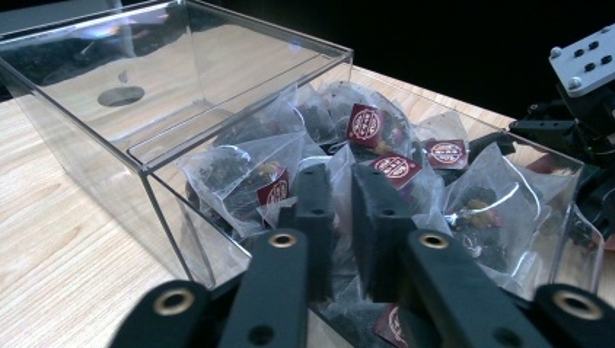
Q: Which lies at the greater depth: pixel x=80, y=249 or pixel x=354, y=316?
(A) pixel x=80, y=249
(B) pixel x=354, y=316
A: A
Q: What is the Euclidean distance between pixel x=354, y=316 and pixel x=153, y=175?
(A) 0.130 m
(B) 0.093 m
A: B
Q: From where this photo was taken, how far away is pixel x=153, y=175?
(A) 0.561 m
(B) 0.266 m
(C) 0.126 m
(D) 1.183 m
A: C
Q: Along the viewing direction, how far away is pixel x=449, y=192?
(A) 0.143 m
(B) 0.091 m
A: A
